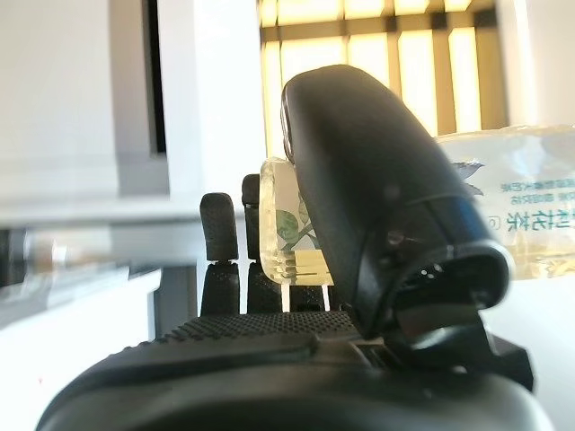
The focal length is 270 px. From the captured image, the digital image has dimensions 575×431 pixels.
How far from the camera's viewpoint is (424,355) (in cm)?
4.5

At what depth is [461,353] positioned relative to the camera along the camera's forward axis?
45 millimetres

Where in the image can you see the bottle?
(521, 216)

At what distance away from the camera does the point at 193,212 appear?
0.307 meters
